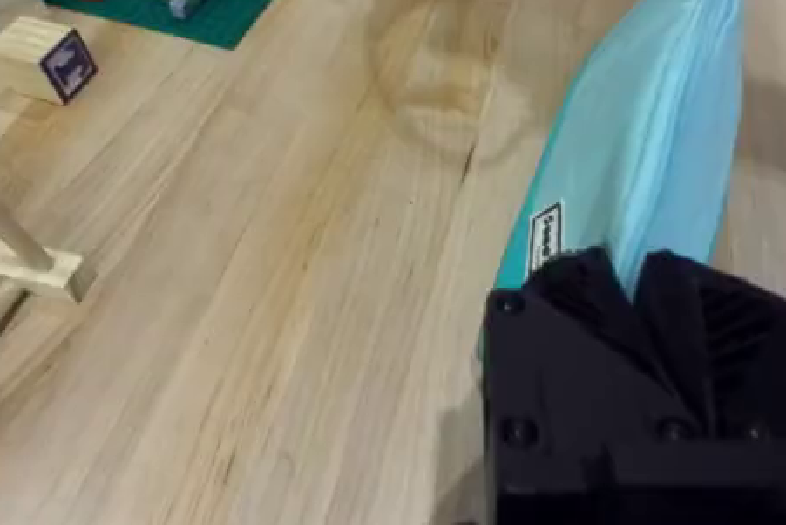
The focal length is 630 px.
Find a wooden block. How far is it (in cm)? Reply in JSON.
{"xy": [39, 56], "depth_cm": 30.9}
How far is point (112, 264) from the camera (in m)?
0.28
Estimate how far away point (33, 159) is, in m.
0.31
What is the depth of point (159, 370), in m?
0.25
